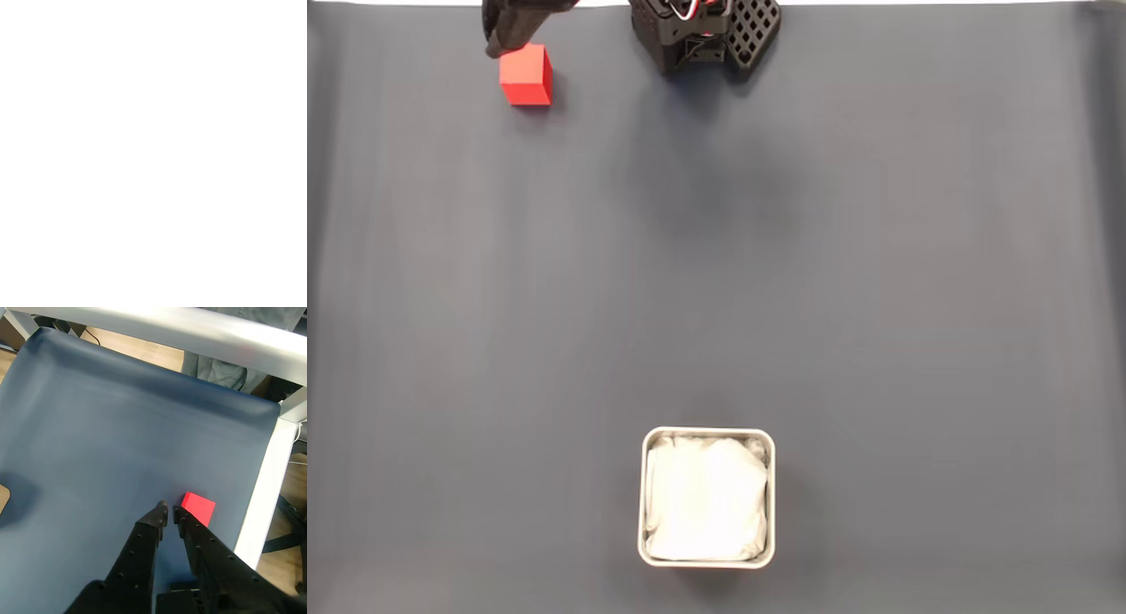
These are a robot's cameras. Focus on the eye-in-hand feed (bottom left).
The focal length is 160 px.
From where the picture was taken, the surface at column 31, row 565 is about 17 cm away.
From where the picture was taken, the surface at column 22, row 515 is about 18 cm away.
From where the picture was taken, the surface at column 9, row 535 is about 17 cm away.
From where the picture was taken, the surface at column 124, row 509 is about 18 cm away.
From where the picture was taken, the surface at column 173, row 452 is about 19 cm away.
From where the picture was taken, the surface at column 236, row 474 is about 19 cm away.
